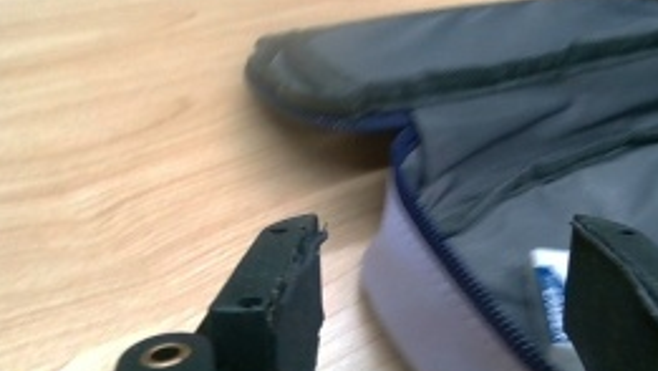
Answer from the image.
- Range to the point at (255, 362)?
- 7.3 cm
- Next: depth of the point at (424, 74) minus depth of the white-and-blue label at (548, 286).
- 3.1 cm
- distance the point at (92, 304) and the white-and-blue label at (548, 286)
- 13.8 cm
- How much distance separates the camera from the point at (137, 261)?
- 17.4 cm
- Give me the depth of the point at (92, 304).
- 16.3 cm
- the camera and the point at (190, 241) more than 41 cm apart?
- nope
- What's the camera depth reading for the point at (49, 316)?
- 15.9 cm
